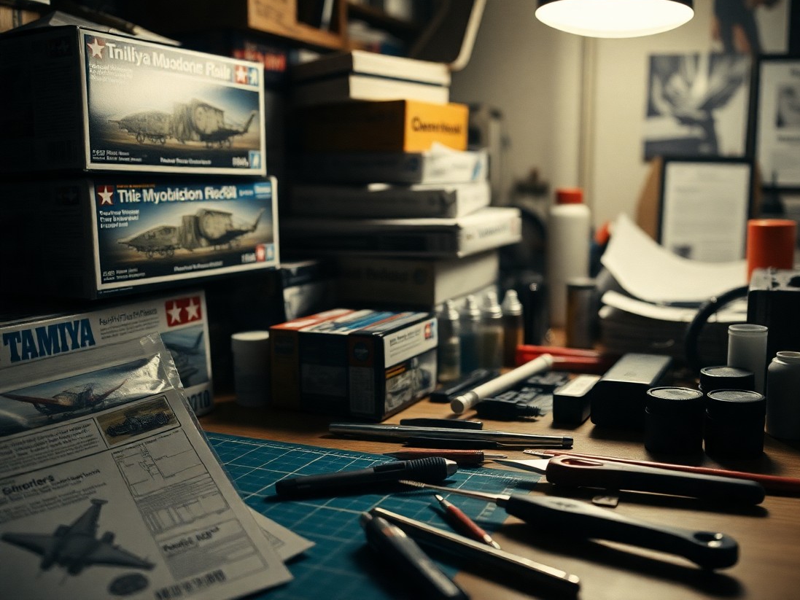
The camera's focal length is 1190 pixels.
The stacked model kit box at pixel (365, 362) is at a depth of 78.6 centimetres.
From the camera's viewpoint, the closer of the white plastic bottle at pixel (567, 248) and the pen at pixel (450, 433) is the pen.
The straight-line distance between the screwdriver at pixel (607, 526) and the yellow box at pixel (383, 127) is 44.7 centimetres.
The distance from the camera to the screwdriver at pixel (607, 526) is 60.9 centimetres.
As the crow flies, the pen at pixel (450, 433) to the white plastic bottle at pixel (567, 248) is 39.7 centimetres.
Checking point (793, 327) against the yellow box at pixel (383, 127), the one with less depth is point (793, 327).
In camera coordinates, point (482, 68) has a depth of 126.9 centimetres.
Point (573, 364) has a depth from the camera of 91.9 centimetres.
